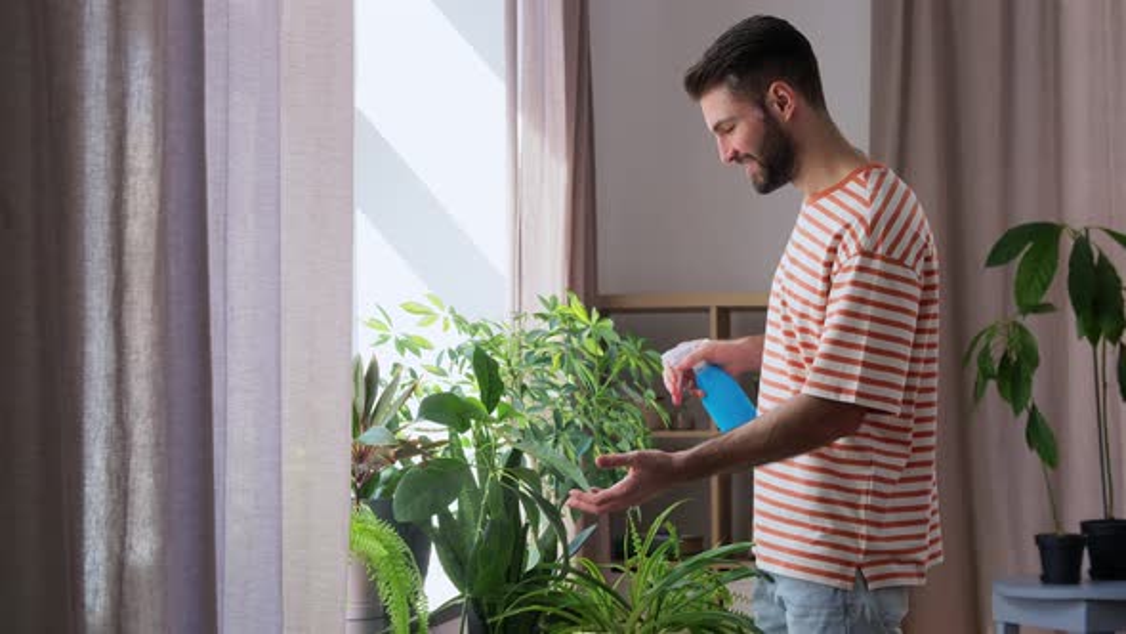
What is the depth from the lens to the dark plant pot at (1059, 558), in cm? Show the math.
Edges: (1058, 532), (1058, 585)
Actual span across the line of sight ≈ 13.7 cm
Span in pixels = 585 - 532 = 53 px
Focal length ≈ 1380 px
Distance from the camera = focal length × actual span / span in pixels = 1380 × 13.7 / 53 = 356.7 cm
